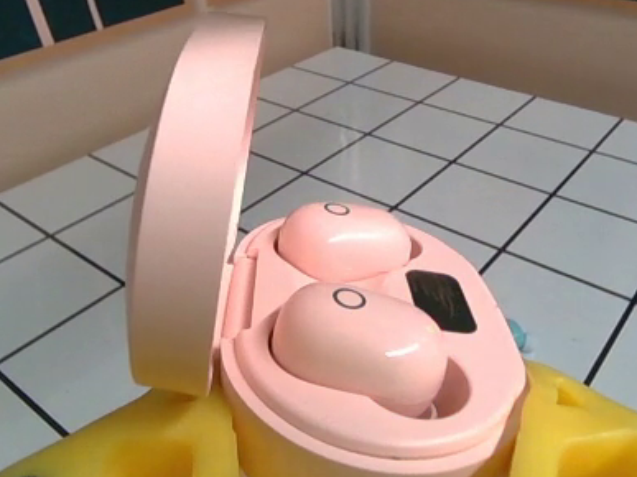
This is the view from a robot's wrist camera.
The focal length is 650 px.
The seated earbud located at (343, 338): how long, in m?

0.021

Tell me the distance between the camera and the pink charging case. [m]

0.066

